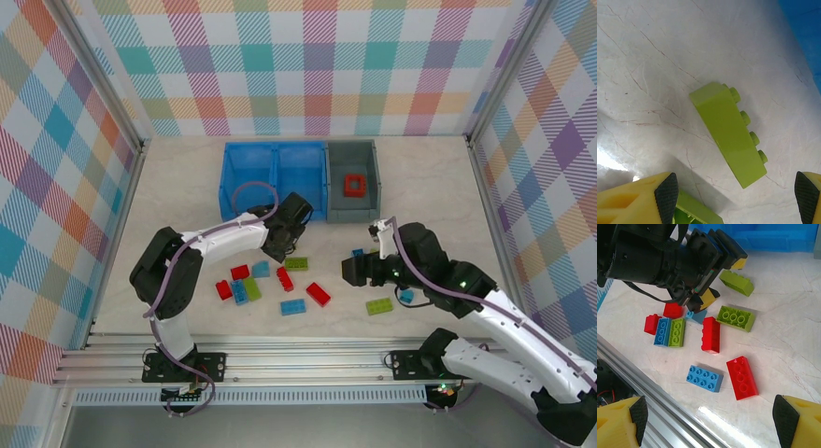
**Question:** What's the hand-relative offset to the lime green brick at (728, 133)?
**Answer:** Left by 0.4 centimeters; up by 1.8 centimeters; forward by 1.8 centimeters

